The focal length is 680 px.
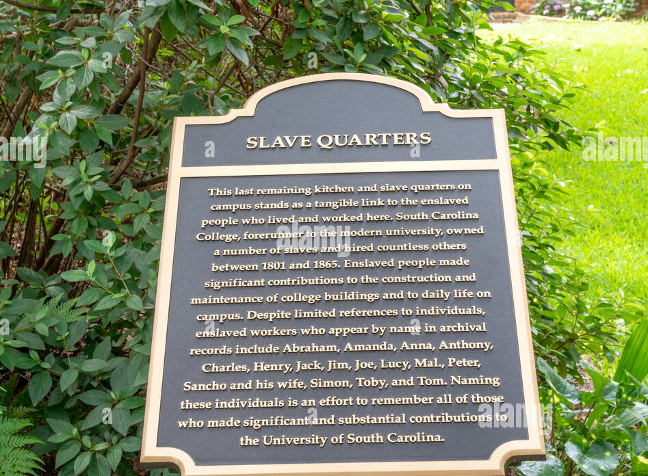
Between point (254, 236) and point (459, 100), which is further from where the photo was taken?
point (459, 100)

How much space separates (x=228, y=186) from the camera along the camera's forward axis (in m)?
2.57

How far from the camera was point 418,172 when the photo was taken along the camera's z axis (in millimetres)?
2585

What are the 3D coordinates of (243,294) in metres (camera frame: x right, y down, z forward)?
(-0.28, 0.20, 2.39)

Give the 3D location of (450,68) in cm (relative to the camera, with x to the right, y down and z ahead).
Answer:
(67, -90, 369)

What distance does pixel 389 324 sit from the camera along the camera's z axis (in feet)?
7.70

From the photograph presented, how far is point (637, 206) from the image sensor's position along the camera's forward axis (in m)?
6.40

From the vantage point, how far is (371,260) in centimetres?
245

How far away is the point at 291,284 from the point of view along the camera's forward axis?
241cm

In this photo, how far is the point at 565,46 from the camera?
37.2ft

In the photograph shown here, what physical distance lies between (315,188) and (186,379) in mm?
847

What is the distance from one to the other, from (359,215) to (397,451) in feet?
2.86

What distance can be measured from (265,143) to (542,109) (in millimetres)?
1795

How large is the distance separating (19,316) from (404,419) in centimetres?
191

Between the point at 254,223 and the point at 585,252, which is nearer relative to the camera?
the point at 254,223

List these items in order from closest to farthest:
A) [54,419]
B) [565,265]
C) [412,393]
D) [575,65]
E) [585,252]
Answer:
1. [412,393]
2. [54,419]
3. [565,265]
4. [585,252]
5. [575,65]

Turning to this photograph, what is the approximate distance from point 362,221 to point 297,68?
1210 mm

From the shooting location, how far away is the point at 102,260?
3.27 meters

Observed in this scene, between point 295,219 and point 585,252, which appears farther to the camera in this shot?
point 585,252

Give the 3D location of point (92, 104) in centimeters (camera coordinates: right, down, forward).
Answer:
(-102, -59, 302)

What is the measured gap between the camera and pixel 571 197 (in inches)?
261

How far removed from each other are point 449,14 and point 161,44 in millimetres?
1582

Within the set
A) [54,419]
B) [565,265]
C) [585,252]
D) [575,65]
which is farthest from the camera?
[575,65]
